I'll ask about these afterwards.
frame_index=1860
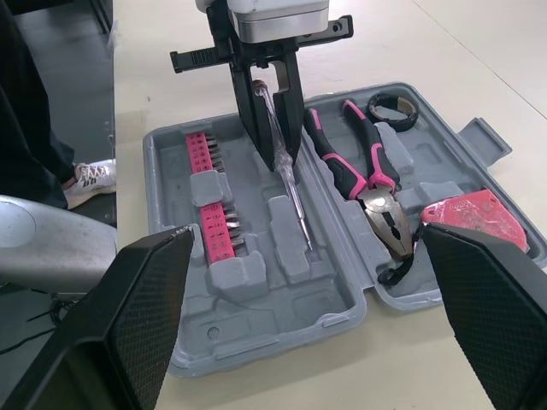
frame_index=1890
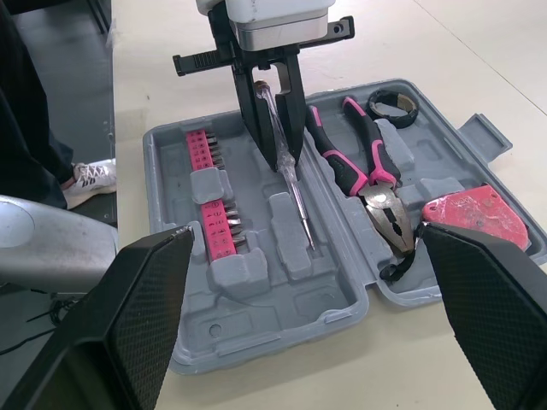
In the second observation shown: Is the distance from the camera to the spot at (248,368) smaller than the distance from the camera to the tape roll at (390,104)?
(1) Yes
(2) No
1
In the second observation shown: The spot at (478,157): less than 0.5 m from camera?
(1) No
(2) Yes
2
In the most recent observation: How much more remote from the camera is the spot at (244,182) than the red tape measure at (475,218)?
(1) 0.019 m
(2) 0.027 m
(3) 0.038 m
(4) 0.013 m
3
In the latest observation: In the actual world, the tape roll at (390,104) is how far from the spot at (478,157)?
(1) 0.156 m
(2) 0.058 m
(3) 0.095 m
3
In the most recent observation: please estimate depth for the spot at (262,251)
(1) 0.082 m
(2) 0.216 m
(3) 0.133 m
2
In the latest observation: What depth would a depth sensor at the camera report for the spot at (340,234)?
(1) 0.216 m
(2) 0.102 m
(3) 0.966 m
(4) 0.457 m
1
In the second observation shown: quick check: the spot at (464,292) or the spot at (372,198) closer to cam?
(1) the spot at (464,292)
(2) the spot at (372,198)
1
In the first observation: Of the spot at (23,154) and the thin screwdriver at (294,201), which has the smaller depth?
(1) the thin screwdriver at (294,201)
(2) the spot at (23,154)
1
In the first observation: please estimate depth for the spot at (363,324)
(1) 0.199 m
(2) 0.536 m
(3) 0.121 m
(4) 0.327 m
1
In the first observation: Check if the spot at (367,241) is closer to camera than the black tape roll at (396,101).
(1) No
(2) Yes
2
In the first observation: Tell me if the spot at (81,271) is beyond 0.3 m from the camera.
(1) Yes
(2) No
1
